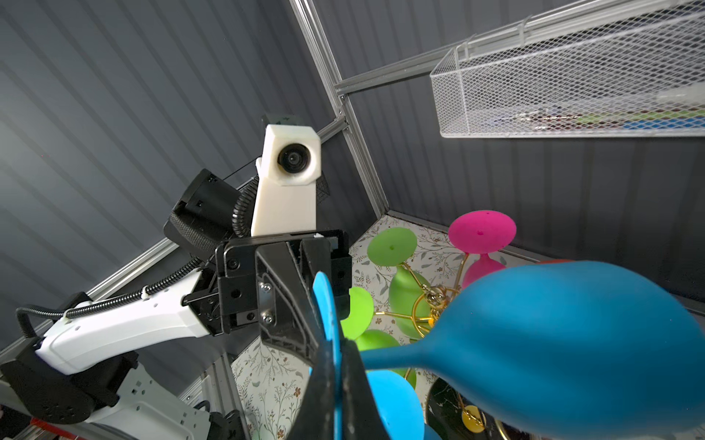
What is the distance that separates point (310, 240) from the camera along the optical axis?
0.176m

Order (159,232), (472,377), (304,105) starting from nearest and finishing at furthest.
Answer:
(472,377) < (159,232) < (304,105)

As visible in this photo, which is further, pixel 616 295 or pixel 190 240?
pixel 190 240

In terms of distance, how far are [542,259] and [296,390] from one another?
25.71 inches

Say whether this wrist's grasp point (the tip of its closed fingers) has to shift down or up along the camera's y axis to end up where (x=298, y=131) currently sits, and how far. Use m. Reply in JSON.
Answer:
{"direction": "up", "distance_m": 0.098}

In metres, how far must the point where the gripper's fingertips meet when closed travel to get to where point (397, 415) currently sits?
0.167

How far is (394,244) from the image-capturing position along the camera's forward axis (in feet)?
1.224

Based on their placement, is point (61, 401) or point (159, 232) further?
point (159, 232)

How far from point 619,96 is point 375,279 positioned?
0.598 metres

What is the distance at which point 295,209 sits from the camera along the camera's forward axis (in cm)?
18.4

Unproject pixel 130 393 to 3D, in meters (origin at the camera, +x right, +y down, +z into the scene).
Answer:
(-0.300, 0.241, 0.354)

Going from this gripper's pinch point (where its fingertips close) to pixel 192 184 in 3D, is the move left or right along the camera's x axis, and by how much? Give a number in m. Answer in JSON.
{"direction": "left", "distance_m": 0.128}

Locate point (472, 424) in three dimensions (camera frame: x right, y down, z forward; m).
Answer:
(0.217, 0.319, 0.401)

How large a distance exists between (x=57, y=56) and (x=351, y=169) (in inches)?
29.50

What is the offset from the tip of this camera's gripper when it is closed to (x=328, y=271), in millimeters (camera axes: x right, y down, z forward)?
(-6, -17, 59)

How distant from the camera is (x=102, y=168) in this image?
54.2 centimetres

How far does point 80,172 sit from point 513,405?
0.768m

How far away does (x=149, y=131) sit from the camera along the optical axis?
573 mm

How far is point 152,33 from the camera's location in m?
0.541

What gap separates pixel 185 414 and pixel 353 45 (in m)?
0.849

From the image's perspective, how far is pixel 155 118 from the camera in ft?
1.883

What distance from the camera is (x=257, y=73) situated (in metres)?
0.676

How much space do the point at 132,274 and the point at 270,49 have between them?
0.649 meters

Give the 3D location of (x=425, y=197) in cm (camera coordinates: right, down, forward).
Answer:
(28.1, -5.4, 81.3)

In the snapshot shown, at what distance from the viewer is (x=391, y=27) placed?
556 mm

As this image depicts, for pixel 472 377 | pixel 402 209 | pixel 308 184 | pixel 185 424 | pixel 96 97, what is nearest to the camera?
pixel 472 377

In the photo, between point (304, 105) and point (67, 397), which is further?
point (304, 105)
